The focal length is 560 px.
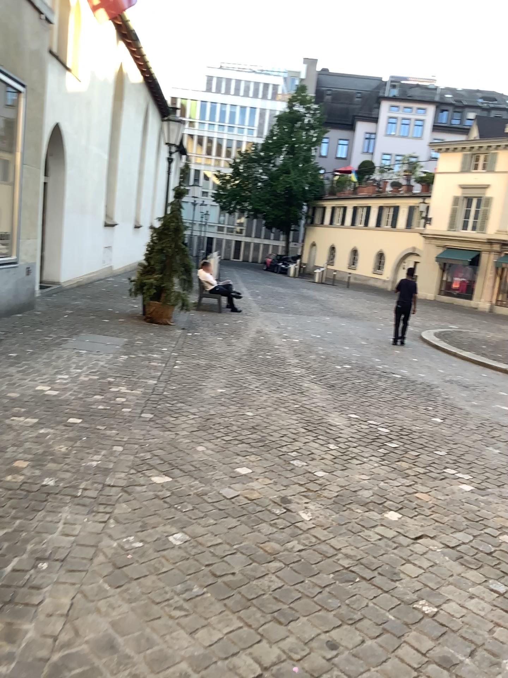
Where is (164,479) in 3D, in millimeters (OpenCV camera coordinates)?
(-555, 920, 3508)

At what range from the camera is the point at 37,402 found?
15.7 ft

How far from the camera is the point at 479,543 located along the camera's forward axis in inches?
121

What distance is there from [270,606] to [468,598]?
0.93 meters

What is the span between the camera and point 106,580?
2.35 metres

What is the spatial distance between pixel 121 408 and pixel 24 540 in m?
2.34

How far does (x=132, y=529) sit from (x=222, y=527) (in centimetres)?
47

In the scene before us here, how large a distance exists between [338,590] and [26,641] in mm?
1278

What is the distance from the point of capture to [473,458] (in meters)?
4.62

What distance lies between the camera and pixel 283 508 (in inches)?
129

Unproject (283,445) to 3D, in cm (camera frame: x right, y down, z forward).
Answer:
(24, 89, 443)

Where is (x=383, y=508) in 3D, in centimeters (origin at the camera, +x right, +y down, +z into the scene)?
(79, 107, 342)

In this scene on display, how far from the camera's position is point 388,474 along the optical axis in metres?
4.03

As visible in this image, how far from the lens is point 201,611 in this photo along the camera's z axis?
7.23 ft

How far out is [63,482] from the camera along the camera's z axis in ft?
10.8

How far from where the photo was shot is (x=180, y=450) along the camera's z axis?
407cm
